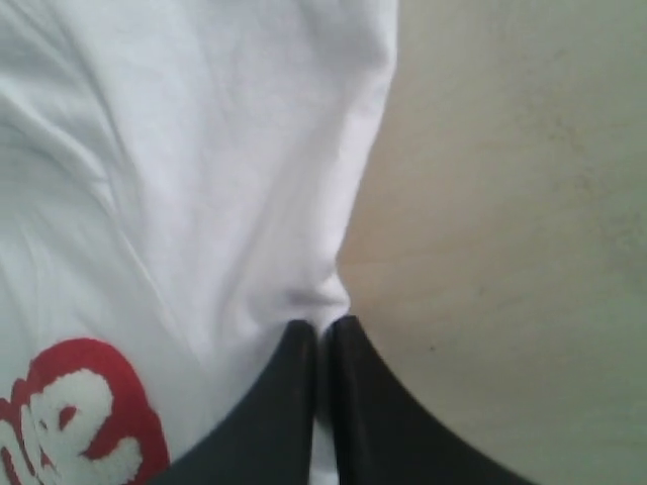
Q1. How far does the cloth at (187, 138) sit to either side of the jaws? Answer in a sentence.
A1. For the fingers to line up with the cloth at (187, 138), the hand should shift 3.8 centimetres to the left.

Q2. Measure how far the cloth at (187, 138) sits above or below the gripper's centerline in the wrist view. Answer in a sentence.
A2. On the wrist cam picture, the cloth at (187, 138) is away from where the fingers aim, vertically, by 4.7 centimetres up.

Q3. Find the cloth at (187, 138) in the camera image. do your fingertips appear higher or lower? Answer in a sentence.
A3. The fingertips are lower in the camera image.

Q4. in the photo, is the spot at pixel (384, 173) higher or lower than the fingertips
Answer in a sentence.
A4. The spot at pixel (384, 173) is higher in the photo.

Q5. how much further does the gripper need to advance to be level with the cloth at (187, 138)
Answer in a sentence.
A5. The remaining forward travel before the fingers are even with the cloth at (187, 138) is 3.6 centimetres.

